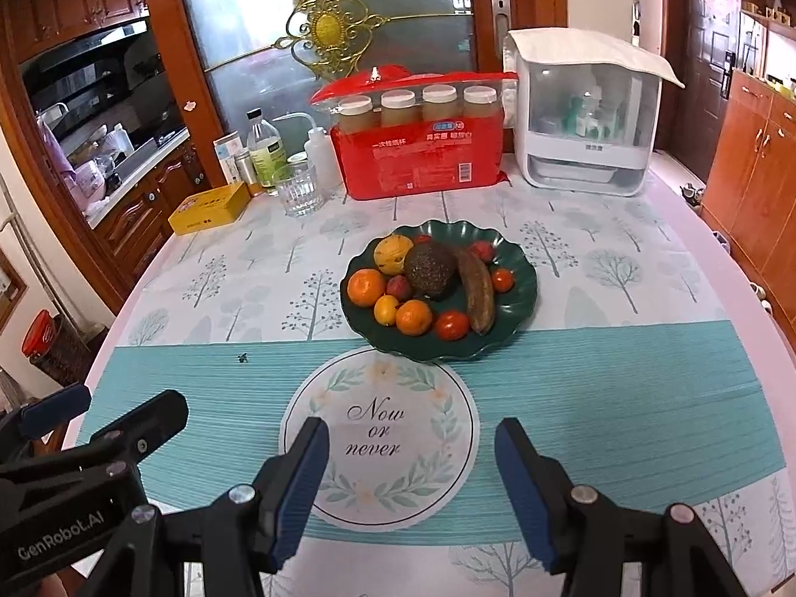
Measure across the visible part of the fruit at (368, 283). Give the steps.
Actual span ≈ 4.7 cm
Opposite edges: (352, 301), (379, 271)
Span in pixels = √((379 − 352)² + (301 − 271)²) = 40 px
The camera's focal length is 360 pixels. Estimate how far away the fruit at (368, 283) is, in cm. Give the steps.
Distance from the camera = focal length × actual span / span in pixels = 360 × 4.7 / 40 = 42.3 cm
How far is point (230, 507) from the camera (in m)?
0.072
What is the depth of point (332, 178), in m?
0.659
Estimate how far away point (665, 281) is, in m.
0.418
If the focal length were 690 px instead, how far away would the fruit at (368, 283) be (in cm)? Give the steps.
Distance from the camera = focal length × actual span / span in pixels = 690 × 4.7 / 40 = 81.1 cm
